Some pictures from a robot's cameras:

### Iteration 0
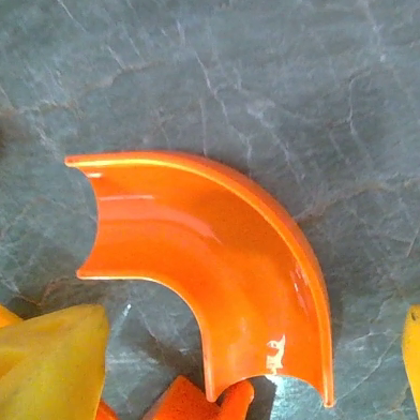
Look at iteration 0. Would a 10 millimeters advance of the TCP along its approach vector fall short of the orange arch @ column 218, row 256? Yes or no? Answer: yes
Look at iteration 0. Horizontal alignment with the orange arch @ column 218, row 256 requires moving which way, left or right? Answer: left

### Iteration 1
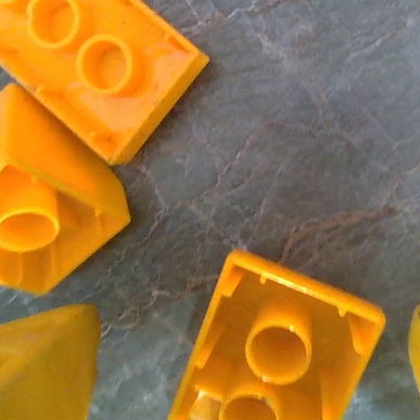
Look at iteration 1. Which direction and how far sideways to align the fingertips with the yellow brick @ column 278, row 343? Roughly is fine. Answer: right by 4 millimeters
